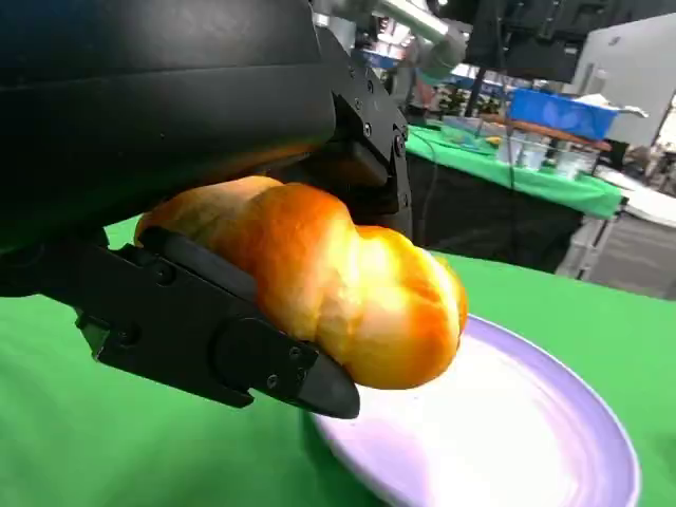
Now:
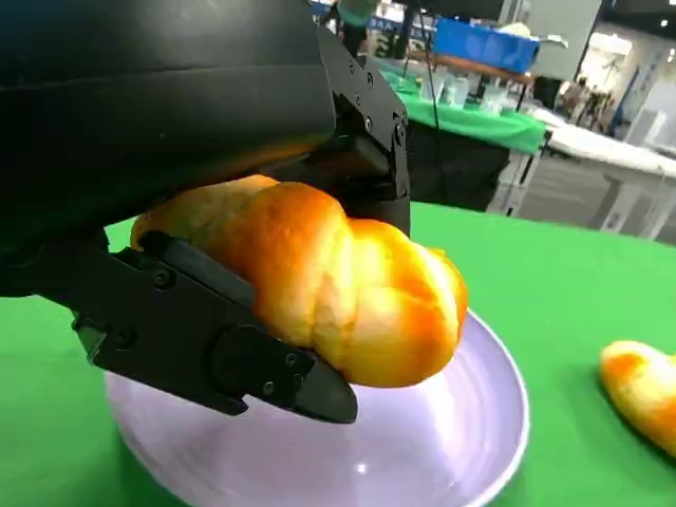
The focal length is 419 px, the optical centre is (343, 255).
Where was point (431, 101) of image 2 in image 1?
[507, 164]
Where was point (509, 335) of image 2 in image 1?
[604, 398]
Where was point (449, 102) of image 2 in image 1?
[525, 166]
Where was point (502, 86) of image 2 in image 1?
[577, 151]
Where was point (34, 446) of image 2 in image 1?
[246, 445]
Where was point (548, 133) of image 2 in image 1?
[625, 199]
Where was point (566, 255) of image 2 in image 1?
[651, 325]
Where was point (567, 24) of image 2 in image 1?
[645, 93]
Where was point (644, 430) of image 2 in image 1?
out of view
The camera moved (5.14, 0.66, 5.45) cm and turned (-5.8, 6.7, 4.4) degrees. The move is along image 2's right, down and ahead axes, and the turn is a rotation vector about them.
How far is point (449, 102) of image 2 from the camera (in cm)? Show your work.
Same point in image 1: (525, 166)
Lens distortion: small
With the camera's turn undone = (525, 166) rotated by (5.8, -6.7, -4.4) degrees = (465, 113)
Shift in x = 465 - 449 = 16 px
Pixels from centre = 465 - 343 = 122 px
Depth = (focal length * move right - pixels from centre * move ahead) / shift = (419 * 5.14 - 122 * 5.45) / 16 = (2153.66 - 664.9) / 16 = 1488.76 / 16 = 93.0 cm
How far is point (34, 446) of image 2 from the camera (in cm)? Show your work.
Same point in image 1: (246, 445)
Lens distortion: small
With the camera's turn undone = (246, 445) rotated by (5.8, -6.7, -4.4) degrees = (211, 410)
Shift in x = 211 - 34 = 177 px
Pixels from centre = 211 - 343 = -132 px
Depth = (focal length * move right - pixels from centre * move ahead) / shift = (419 * 5.14 - (-132) * 5.45) / 177 = (2153.66 - (-719.4)) / 177 = 2873.06 / 177 = 16.2 cm
